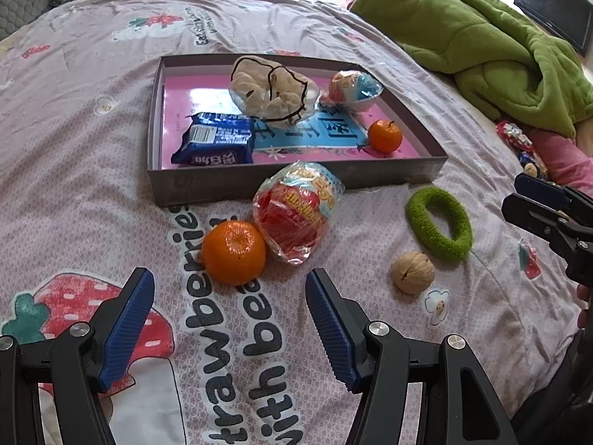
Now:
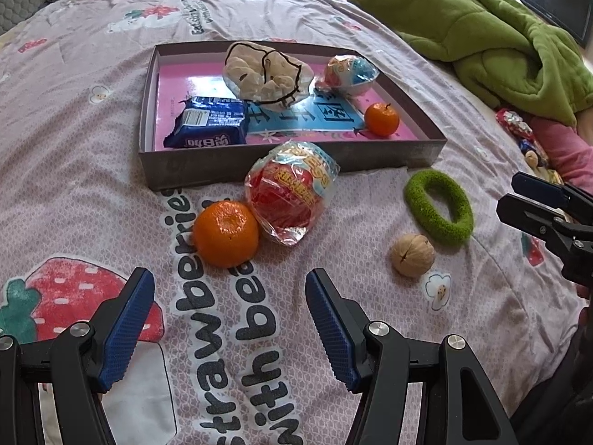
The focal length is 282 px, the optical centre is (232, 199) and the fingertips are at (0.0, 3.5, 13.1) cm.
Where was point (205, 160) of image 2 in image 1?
[212, 178]
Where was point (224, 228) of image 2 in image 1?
[233, 248]
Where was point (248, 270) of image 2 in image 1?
[255, 287]
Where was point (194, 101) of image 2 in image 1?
[201, 117]
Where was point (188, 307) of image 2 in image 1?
[198, 324]
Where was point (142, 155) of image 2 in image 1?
[151, 172]
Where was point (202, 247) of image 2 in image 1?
[211, 265]
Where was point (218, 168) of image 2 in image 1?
[225, 185]
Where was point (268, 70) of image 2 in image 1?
[274, 86]
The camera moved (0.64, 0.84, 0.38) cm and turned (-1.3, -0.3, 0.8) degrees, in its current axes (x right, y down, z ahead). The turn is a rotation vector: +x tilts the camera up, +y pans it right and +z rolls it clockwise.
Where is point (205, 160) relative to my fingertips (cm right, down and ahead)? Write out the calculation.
In image 1: (212, 178)
Lens distortion: small
With the camera's turn undone = (212, 178) rotated by (1.3, 0.3, -0.8) degrees = (213, 172)
Disparity in y = 172 - 160 = 12 px
Pixels from centre = 172 - 199 = -27 px
Depth = (focal length × move down - pixels from centre × move ahead) / disparity = (282 × 0.84 - (-27) × 0.38) / 12 = (236.88 - (-10.26)) / 12 = 247.14 / 12 = 20.6 cm
Right of the camera = (x - centre x) × depth / focal length = (205 - 232) × 20.6 / 282 = -2.0 cm
Down from the camera = (y - centre y) × depth / focal length = (160 - 199) × 20.6 / 282 = -2.8 cm
Offset = (right, down, depth) - fingertips = (-2.0, -2.8, 20.6) - (0.0, 3.5, 13.1) = (-2.0, -6.3, 7.5) cm
Is that point where the fingertips would close? no
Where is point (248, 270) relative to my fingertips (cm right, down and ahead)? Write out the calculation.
In image 1: (255, 287)
Lens distortion: small
With the camera's turn undone = (255, 287) rotated by (1.3, 0.3, -0.8) degrees = (258, 280)
Disparity in x = 258 - 248 = 10 px
Pixels from centre = 258 - 232 = 26 px
Depth = (focal length × move right - pixels from centre × move ahead) / disparity = (282 × 0.64 - 26 × 0.38) / 10 = (180.48 - 9.88) / 10 = 170.6 / 10 = 17.1 cm
Right of the camera = (x - centre x) × depth / focal length = (248 - 232) × 17.1 / 282 = 1.0 cm
Down from the camera = (y - centre y) × depth / focal length = (270 - 199) × 17.1 / 282 = 4.3 cm
Offset = (right, down, depth) - fingertips = (1.0, 4.3, 17.1) - (0.0, 3.5, 13.1) = (1.0, 0.8, 4.0) cm
Is that point where the fingertips would close? no
